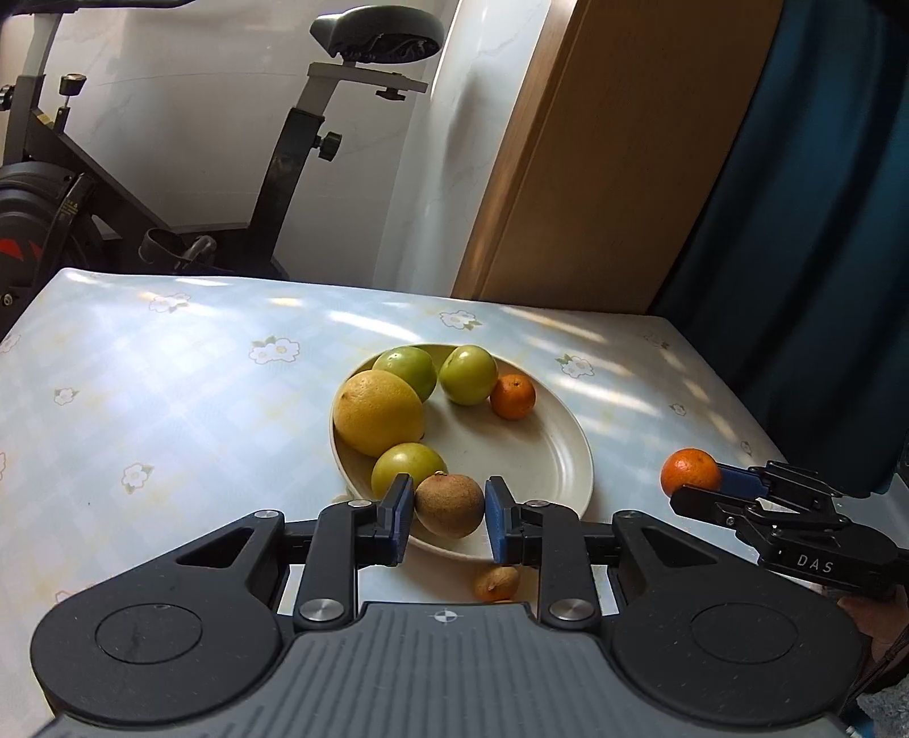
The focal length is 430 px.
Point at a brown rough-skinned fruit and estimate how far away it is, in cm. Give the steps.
Location: (449, 503)
Edges: (444, 536), (453, 474)
Size in pixels = √((453 - 444)² + (536 - 474)²) = 63 px
Actual size ≈ 2.3 cm
Depth = focal length × actual size / size in pixels = 430 × 2.3 / 63 = 15.7 cm
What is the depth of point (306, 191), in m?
0.916
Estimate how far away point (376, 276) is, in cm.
111.4
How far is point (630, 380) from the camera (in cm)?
46.2
